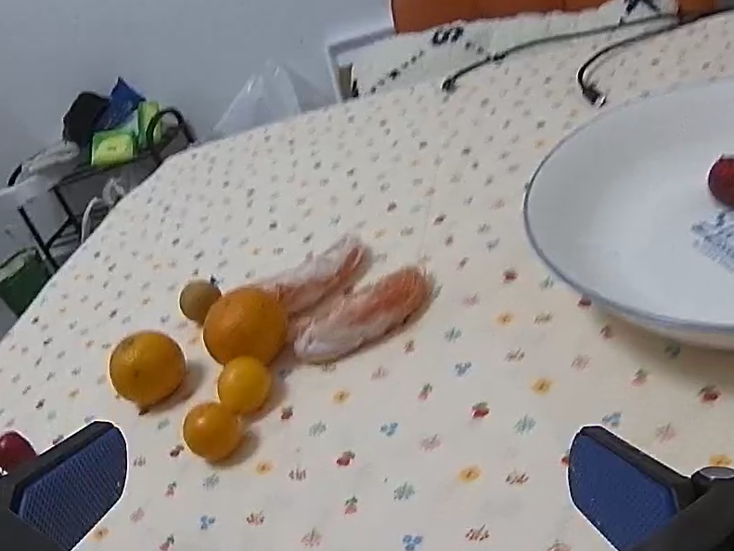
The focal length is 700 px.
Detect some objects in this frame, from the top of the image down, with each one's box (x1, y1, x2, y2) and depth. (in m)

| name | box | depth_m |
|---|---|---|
| clear plastic bag | [214, 61, 329, 138] | 1.709 |
| black metal cart | [6, 108, 197, 270] | 1.948 |
| pink wrapped sausage | [248, 233, 367, 315] | 0.358 |
| pink wrapped sausage | [294, 267, 432, 363] | 0.313 |
| brown round fruit | [179, 280, 222, 324] | 0.383 |
| orange fruit | [203, 287, 288, 365] | 0.321 |
| orange fruit | [109, 331, 187, 408] | 0.328 |
| orange fruit | [217, 356, 272, 415] | 0.300 |
| orange fruit | [182, 402, 242, 464] | 0.282 |

